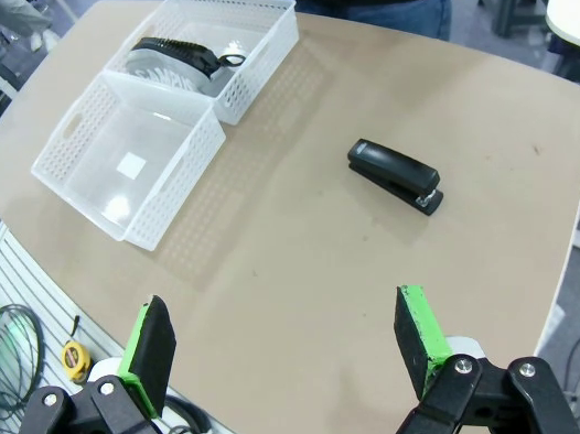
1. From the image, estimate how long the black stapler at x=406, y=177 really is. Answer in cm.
11.8 cm
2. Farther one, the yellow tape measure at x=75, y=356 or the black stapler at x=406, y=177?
the yellow tape measure
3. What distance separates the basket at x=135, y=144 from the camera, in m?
0.590 m
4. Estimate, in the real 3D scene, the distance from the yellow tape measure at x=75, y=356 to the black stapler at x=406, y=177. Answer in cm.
62.0 cm
